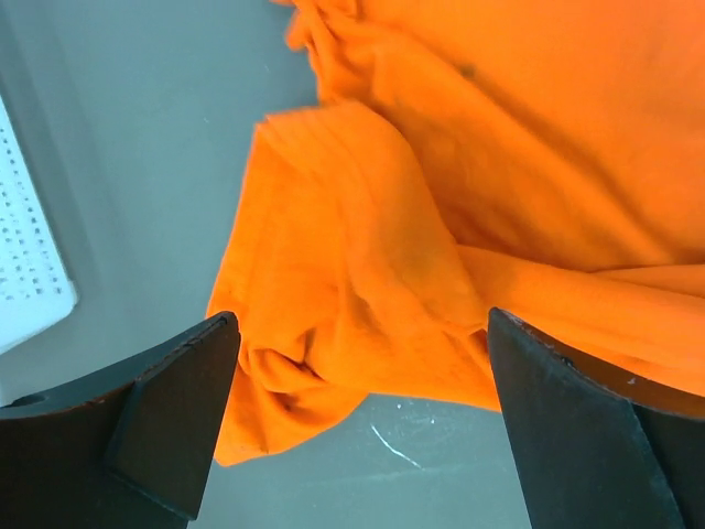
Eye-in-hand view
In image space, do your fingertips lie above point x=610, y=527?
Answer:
Yes.
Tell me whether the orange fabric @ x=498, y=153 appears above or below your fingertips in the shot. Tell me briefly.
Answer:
In the shot, the orange fabric @ x=498, y=153 is above the fingertips.
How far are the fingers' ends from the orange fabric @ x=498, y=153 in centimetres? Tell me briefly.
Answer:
Estimated at 10.9cm.
